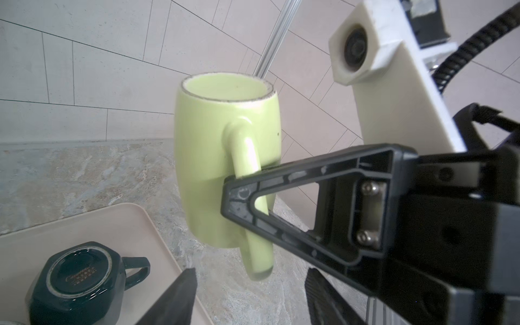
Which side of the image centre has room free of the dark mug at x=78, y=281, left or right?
right
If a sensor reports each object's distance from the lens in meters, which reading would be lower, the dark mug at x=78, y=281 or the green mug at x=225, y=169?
the green mug
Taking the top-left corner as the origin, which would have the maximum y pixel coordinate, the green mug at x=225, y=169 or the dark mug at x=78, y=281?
the dark mug
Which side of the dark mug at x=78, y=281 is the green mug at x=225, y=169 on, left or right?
right
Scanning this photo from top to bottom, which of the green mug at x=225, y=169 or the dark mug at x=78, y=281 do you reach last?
the dark mug
